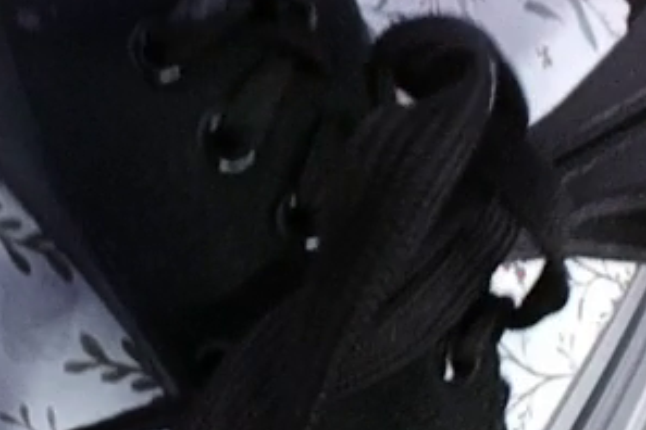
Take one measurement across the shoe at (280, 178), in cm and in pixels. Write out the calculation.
True size ≈ 7.8 cm
Edges: (51, 234), (524, 119)
Apparent size = sqrt((524 - 51)^2 + (234 - 119)^2) = 487 px
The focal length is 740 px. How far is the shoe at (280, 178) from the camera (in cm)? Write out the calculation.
Distance = focal length * true size / apparent size = 740 * 7.8 / 487 = 11.9 cm
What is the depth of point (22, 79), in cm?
10.5
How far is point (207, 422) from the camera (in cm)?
9.7
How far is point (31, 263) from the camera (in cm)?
13.3
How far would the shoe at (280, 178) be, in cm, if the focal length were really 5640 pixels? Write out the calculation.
Distance = focal length * true size / apparent size = 5640 * 7.8 / 487 = 90.3 cm
